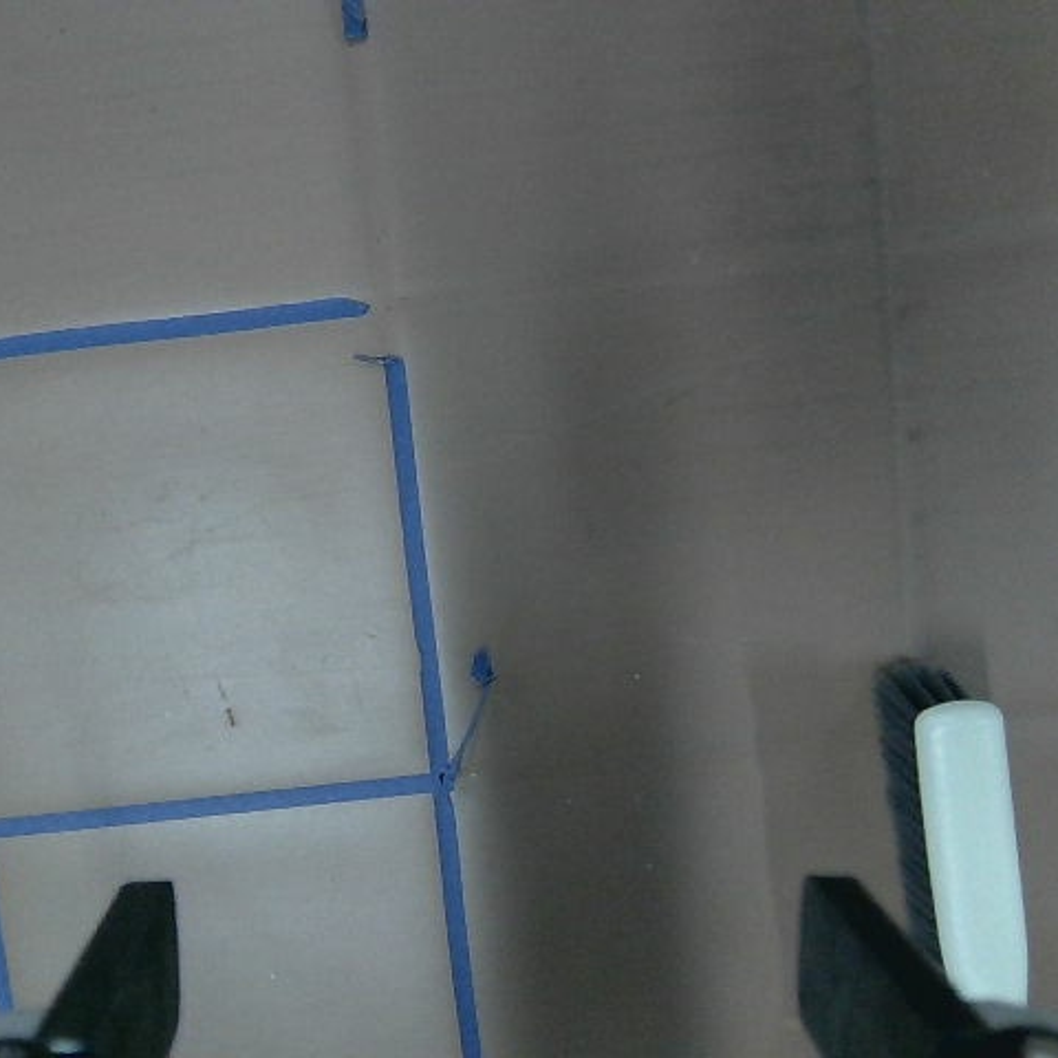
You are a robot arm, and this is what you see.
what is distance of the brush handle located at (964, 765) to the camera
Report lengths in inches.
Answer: Maybe 17.9 inches.
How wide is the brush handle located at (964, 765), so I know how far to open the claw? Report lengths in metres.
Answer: Around 0.039 metres, I'd say.
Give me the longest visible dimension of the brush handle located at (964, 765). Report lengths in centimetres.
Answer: Approximately 13.9 centimetres.
